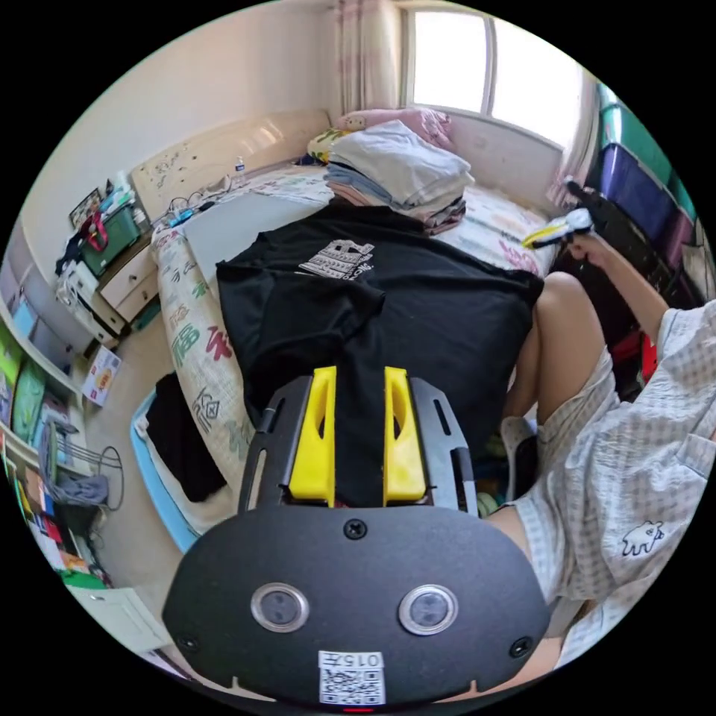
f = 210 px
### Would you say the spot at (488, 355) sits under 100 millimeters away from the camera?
No.

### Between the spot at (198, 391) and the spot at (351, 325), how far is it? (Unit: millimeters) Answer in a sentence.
A straight line from the spot at (351, 325) to the spot at (198, 391) would be 299 millimeters long.

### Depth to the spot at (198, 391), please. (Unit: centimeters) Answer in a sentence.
The z-distance from the camera to the spot at (198, 391) is 30.9 centimeters.

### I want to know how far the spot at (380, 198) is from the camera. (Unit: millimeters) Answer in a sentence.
The range from the camera to the spot at (380, 198) is 517 millimeters.

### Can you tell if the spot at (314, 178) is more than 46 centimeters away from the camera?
Yes.

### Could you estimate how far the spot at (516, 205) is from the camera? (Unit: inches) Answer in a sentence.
Relative to the camera, the spot at (516, 205) sits at a depth of 33.0 inches.

